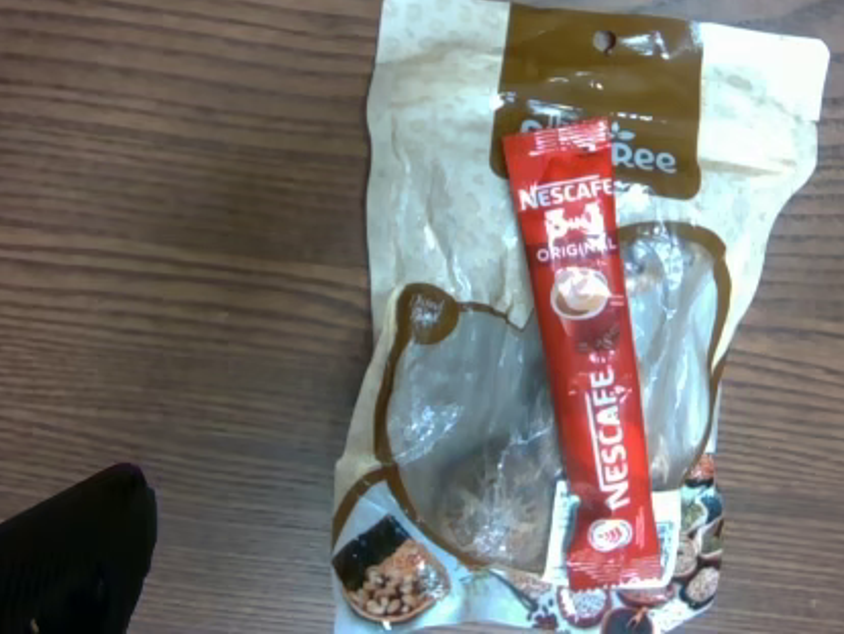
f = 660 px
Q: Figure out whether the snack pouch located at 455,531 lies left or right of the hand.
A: left
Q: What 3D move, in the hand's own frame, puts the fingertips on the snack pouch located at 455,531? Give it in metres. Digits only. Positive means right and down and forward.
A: -0.012, 0.112, 0.096
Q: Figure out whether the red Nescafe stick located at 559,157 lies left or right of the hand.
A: right
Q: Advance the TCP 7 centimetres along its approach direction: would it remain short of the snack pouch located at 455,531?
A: Yes
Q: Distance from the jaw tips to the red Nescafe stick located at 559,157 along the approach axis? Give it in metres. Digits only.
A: 0.129
